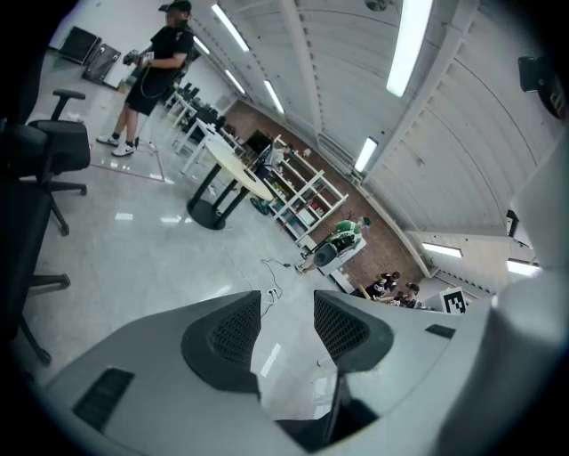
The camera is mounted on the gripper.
I want to know how far pixel 183,184 is from pixel 172,181.
A) 9cm B) 5cm C) 3cm D) 16cm
=> D
Is pixel 274,126 nearer the camera than pixel 360,254 is?
A) Yes B) No
=> B
As seen in the photo, which lies farther from the camera: pixel 390,207 or pixel 308,314?
A) pixel 390,207 B) pixel 308,314
=> A
From this vantage point, how far off is pixel 172,181?
A) 63cm B) 139cm
=> B
